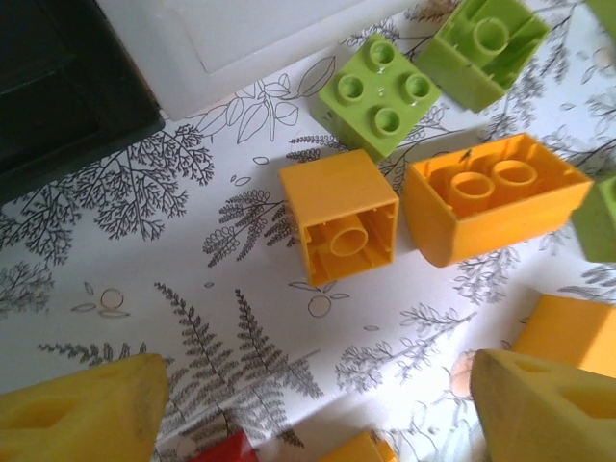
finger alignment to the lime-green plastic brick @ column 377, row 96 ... Right by 2cm / up by 6cm.
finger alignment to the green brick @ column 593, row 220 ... Right by 11cm / up by 1cm.
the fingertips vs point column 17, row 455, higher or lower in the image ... Higher.
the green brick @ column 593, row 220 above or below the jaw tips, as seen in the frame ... Above.
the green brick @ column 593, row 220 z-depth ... 14cm.
